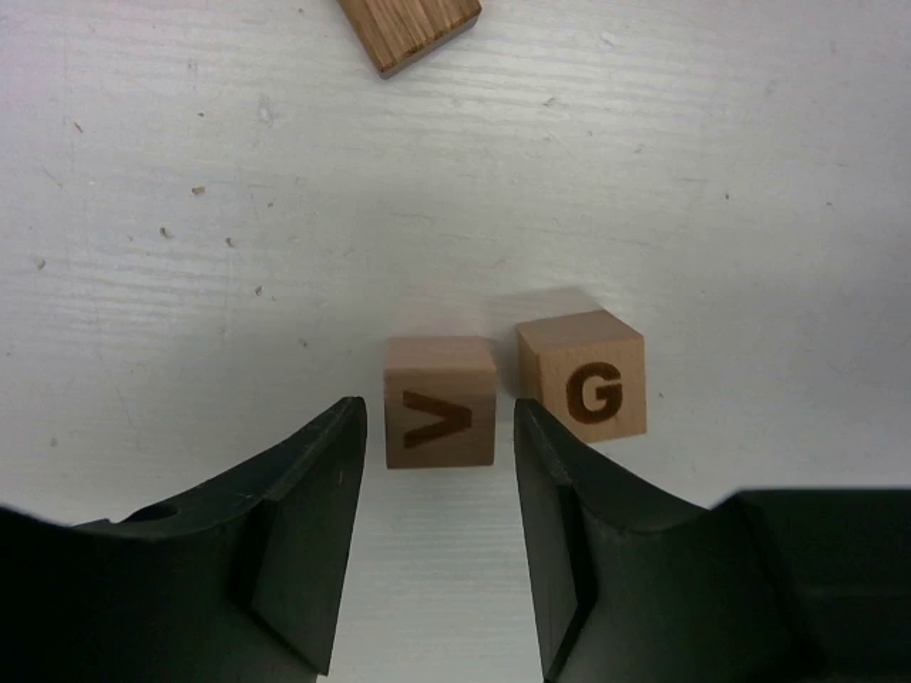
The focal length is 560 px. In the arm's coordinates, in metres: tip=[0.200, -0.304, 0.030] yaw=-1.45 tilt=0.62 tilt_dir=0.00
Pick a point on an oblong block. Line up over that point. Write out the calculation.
Oblong block: pixel (409, 26)
Going straight down, the gripper lands at: (433, 435)
Error right in the picture ≈ -0.006 m
Error up in the picture ≈ 0.103 m
Picture right, in the arm's axes = (cos(yaw), sin(yaw)) = (cos(-1.45), sin(-1.45)) = (0.121, -0.993)
Picture up, in the arm's axes = (-sin(yaw), cos(yaw)) = (0.993, 0.121)
Move = error right × picture right + error up × picture up = -0.006 × (0.121, -0.993) + 0.103 × (0.993, 0.121) = (0.102, 0.018) m
Target = tip + move = (0.200, -0.304) + (0.102, 0.018) = (0.302, -0.286) m
Length of the move = √(0.102² + 0.018²) = 0.104 m
Lined up to begin with (within 0.02 m)? 0.104 ≥ 0.02, so no
